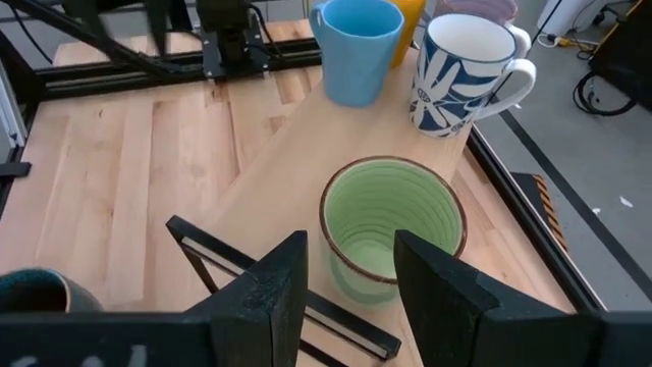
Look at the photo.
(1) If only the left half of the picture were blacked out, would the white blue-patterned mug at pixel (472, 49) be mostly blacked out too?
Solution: no
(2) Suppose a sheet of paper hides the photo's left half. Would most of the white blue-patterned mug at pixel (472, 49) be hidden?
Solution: no
